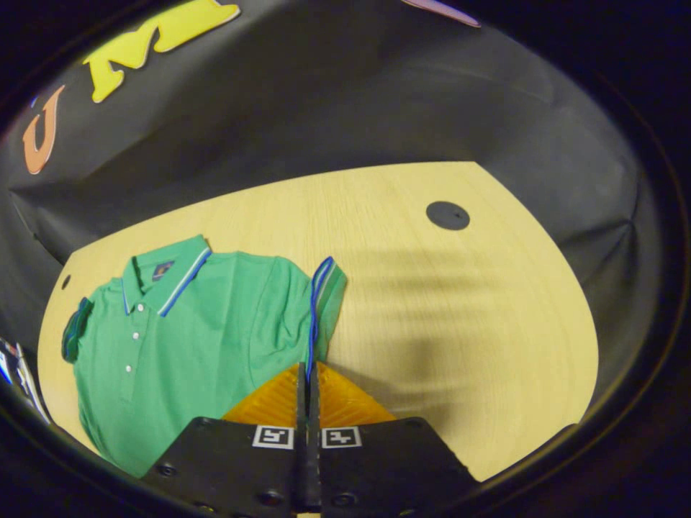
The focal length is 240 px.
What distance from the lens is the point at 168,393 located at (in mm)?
130

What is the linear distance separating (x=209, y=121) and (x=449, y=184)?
0.37 meters

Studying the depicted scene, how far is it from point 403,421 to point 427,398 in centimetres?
10.1

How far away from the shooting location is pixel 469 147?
310 millimetres

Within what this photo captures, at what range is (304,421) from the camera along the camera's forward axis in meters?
0.07

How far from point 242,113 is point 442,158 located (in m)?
0.33

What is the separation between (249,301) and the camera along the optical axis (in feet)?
0.65

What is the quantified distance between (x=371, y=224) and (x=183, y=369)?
26.3 cm

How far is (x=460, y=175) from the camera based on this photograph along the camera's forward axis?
12.60 inches

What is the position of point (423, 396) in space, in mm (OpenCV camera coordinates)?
(67, 120, 143)

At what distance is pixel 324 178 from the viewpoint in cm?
33.0

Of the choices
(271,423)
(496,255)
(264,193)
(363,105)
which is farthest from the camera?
(264,193)

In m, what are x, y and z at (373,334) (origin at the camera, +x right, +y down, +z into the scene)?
(0.025, 0.070, 0.181)

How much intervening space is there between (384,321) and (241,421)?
0.14 meters

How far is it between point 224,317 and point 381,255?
16.7 centimetres

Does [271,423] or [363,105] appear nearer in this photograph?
[271,423]

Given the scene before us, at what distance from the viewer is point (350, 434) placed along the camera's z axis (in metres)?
0.06

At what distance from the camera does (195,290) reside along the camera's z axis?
208mm

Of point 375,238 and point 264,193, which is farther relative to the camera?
point 264,193

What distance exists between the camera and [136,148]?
0.750 ft

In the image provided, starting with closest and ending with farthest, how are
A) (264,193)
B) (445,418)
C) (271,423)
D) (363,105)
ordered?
(271,423), (445,418), (363,105), (264,193)

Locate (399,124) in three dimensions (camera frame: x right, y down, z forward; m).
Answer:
(0.090, -0.229, 0.285)

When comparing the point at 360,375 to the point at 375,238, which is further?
the point at 375,238
